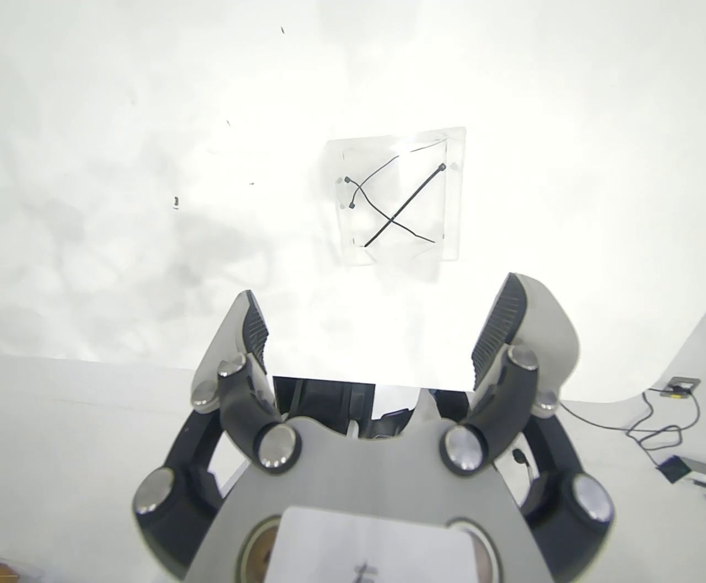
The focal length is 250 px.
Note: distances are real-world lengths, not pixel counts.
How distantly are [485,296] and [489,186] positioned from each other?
0.355 ft

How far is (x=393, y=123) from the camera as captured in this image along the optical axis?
193 millimetres

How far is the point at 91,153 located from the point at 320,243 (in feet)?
0.694

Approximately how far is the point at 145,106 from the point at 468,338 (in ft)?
1.199

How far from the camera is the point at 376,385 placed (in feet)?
2.390

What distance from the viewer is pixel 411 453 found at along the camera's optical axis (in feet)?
0.188

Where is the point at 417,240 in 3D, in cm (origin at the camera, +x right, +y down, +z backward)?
(4.0, -3.0, -23.2)

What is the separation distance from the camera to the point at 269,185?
0.219 meters

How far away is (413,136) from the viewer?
0.196 metres

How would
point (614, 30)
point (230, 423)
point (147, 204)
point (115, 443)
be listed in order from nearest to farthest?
1. point (230, 423)
2. point (614, 30)
3. point (147, 204)
4. point (115, 443)

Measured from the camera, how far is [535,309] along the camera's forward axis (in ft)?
0.258

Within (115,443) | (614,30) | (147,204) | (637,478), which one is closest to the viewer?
(614,30)

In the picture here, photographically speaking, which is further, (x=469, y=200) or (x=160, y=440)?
(x=160, y=440)

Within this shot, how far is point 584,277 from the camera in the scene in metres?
0.236

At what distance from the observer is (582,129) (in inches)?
7.35

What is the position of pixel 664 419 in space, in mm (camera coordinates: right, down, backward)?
(1404, 711, -1180)

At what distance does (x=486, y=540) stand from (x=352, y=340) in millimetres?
246

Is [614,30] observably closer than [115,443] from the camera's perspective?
Yes

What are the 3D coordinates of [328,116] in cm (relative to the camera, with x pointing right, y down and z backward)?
(-3.6, -12.3, -19.4)

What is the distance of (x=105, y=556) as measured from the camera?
7.422ft

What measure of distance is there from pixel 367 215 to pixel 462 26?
144mm
